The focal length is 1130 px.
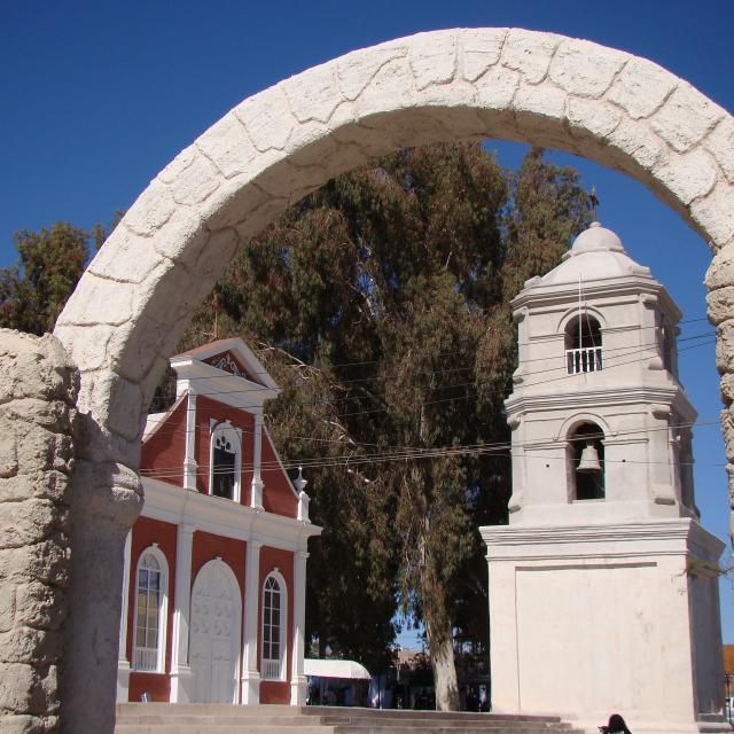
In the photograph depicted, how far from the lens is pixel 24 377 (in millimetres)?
4594

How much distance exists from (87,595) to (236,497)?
18051 mm

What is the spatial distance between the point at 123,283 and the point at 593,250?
59.3ft

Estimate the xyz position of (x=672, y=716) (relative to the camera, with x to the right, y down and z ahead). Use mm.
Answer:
(4851, 5543, 17922)

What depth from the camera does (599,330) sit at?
21312mm

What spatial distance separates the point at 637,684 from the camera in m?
18.4

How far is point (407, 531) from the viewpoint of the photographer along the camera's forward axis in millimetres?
24219

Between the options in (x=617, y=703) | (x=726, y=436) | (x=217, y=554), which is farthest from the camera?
(x=217, y=554)

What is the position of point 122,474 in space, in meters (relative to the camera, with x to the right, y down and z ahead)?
(-1.06, 0.47, 4.90)

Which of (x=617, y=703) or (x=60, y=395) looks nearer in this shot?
(x=60, y=395)

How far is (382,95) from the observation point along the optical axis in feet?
15.9

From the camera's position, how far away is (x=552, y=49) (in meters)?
4.63

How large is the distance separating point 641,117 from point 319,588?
74.0 feet

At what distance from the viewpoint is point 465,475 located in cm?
2484

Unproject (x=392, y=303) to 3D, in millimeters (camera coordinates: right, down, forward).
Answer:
(613, -1512, 26828)

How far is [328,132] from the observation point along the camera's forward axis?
4.91 meters

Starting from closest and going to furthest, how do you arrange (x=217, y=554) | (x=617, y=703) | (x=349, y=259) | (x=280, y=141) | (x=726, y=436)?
(x=726, y=436)
(x=280, y=141)
(x=617, y=703)
(x=217, y=554)
(x=349, y=259)

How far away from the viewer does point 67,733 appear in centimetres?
459

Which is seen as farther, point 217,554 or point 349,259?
point 349,259

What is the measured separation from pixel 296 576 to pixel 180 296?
62.4ft

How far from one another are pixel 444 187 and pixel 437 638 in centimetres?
1055

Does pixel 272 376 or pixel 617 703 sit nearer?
pixel 617 703

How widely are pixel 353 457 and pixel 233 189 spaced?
20577 mm
